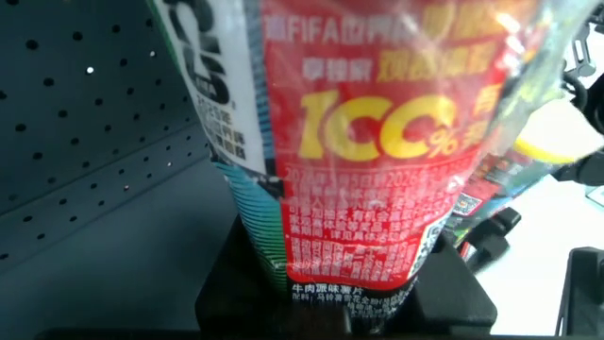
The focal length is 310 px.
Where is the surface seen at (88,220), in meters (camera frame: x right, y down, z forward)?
(-0.191, 0.041, 0.272)

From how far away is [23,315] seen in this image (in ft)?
0.74

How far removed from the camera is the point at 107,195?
27.7 cm

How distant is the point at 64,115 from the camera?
214 mm

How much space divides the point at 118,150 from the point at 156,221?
0.08m

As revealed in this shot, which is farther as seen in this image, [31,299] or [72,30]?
[31,299]

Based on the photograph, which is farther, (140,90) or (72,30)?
(140,90)

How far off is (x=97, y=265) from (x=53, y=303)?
3.8cm

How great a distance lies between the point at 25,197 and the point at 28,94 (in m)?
0.08

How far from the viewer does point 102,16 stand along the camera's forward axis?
198 mm

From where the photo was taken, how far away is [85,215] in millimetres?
269

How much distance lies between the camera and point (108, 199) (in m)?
0.28

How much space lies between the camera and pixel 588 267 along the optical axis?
46.9cm

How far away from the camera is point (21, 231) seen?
0.23 metres

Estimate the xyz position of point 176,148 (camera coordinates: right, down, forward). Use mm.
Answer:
(-130, -27, 319)

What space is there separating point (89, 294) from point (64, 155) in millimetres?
114

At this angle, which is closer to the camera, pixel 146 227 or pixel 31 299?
pixel 31 299

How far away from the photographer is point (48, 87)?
0.20 meters

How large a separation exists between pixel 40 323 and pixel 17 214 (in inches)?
3.30

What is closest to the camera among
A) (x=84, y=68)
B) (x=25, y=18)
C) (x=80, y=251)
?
(x=25, y=18)

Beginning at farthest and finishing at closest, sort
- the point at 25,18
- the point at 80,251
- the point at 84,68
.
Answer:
the point at 80,251
the point at 84,68
the point at 25,18

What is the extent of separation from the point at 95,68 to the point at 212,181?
16.6cm

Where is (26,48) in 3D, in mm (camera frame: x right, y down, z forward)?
(-160, -73, 177)
